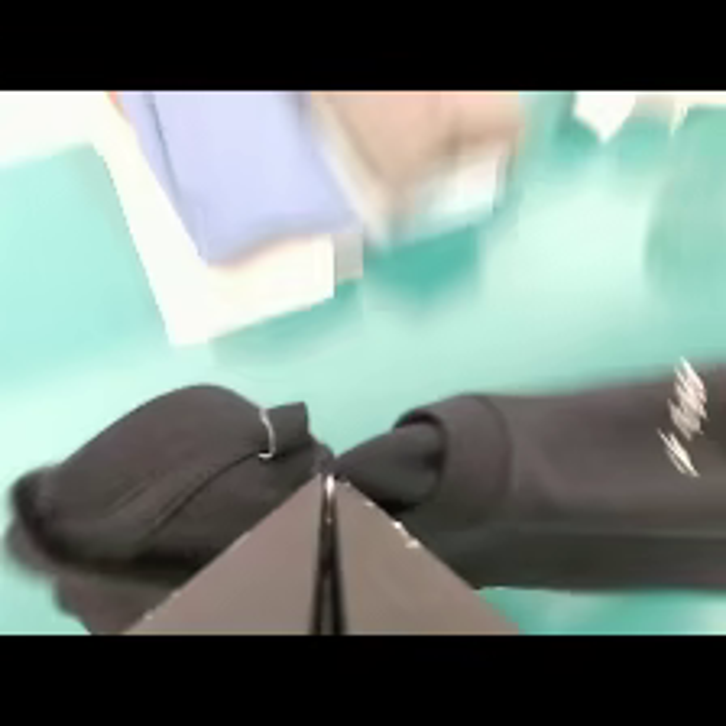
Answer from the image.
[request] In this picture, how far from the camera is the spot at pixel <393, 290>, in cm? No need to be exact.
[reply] It's about 80 cm away.
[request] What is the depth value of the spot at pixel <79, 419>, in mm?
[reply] The camera is 691 mm from the spot at pixel <79, 419>.
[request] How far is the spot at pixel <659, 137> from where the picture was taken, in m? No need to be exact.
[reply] 0.94 m.
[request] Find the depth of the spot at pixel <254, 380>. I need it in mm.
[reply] The spot at pixel <254, 380> sits about 730 mm away.
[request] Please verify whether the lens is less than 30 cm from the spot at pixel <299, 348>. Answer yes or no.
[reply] no
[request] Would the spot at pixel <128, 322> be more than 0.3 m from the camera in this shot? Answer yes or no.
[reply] yes
